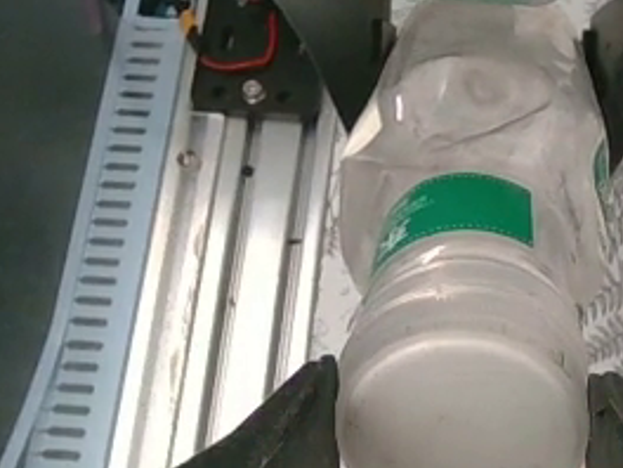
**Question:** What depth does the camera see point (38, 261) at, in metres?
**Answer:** approximately 0.510 metres

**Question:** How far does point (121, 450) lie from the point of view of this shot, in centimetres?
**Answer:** approximately 46.5 centimetres

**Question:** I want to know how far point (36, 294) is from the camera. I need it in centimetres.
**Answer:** approximately 50.3 centimetres

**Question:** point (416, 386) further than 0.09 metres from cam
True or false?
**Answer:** true

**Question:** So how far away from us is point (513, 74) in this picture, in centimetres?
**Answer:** approximately 21.6 centimetres

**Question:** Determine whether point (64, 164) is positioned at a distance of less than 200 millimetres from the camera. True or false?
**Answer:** false

